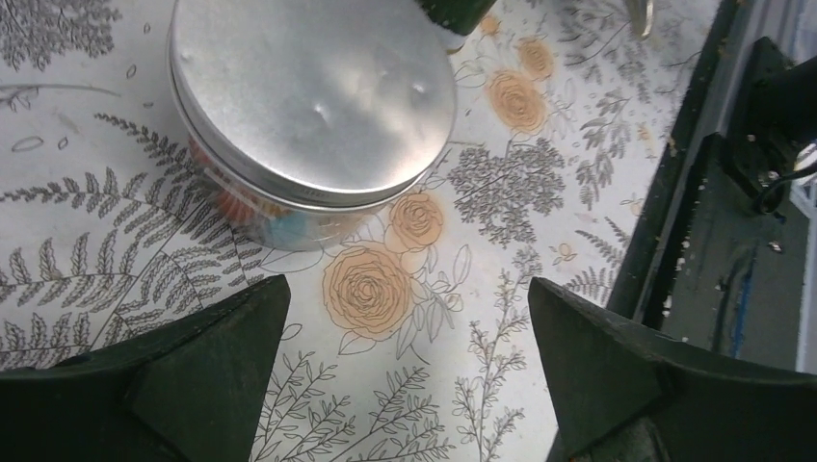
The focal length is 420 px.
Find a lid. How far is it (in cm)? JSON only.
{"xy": [313, 79], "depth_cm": 11.3}
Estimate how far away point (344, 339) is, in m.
0.165
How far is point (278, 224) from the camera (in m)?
0.133
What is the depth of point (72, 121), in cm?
14.6
